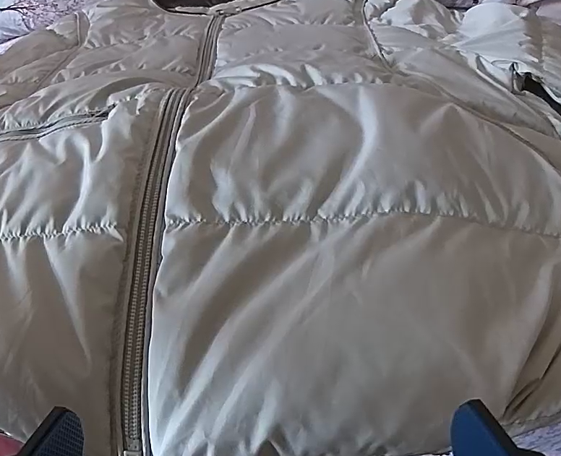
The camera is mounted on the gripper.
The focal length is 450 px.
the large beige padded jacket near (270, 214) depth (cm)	17.3
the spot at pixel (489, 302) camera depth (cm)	13.5
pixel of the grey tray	No grey tray in view
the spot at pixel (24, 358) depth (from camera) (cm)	13.9
